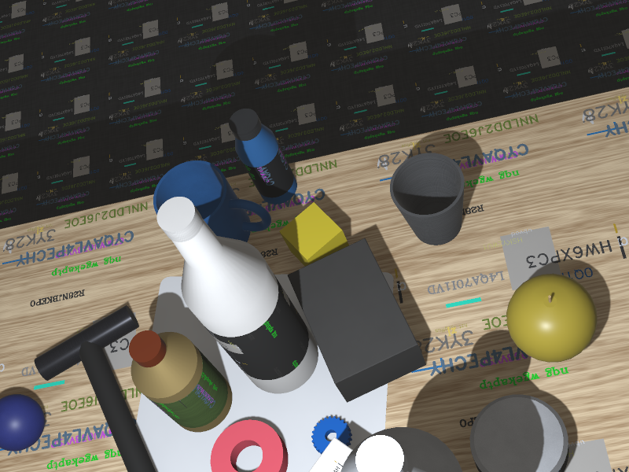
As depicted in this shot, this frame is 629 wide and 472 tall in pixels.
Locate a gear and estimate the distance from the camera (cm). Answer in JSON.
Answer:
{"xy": [328, 429], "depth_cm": 94.8}

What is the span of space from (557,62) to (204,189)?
1.301 meters

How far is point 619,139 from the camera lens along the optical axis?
3.372ft

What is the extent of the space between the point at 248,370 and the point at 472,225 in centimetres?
27.5

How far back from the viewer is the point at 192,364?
90.1 centimetres

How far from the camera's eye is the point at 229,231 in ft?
3.401

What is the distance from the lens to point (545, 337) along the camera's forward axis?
88.3 centimetres

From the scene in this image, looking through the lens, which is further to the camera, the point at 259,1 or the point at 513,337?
the point at 259,1

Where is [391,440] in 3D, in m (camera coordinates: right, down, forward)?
(0.047, 0.126, 0.617)

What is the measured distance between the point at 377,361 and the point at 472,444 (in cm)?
11.3

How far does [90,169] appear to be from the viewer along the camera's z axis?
2333 millimetres

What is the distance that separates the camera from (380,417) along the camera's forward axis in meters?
0.951

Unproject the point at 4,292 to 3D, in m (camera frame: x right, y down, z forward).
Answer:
(-0.348, 0.063, 1.122)

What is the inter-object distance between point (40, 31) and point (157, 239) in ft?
5.441

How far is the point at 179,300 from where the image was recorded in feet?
3.486

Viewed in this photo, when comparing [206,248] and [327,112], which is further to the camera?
[327,112]

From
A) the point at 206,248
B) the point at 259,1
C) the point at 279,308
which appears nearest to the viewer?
the point at 206,248

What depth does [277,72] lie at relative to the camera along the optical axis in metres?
2.335
